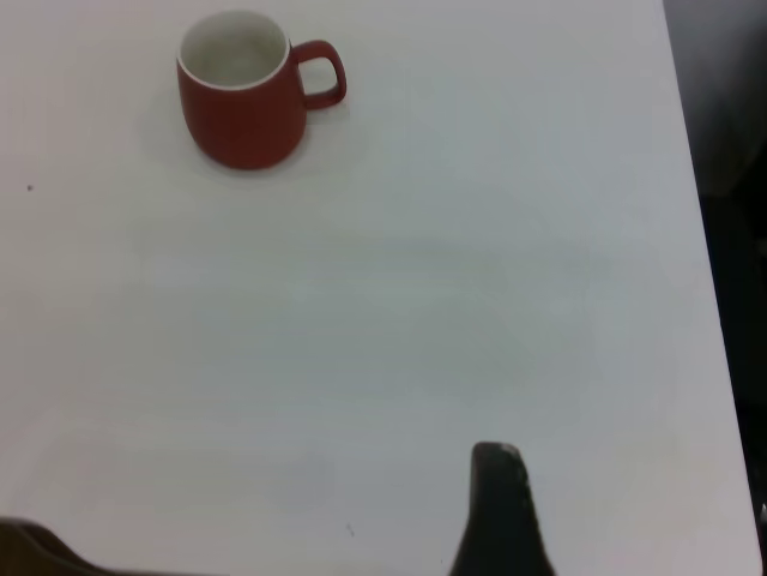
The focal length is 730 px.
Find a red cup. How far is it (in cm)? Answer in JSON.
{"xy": [246, 105], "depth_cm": 52.0}
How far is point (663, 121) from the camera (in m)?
0.613
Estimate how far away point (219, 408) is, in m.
0.483
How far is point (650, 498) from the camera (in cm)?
46.3
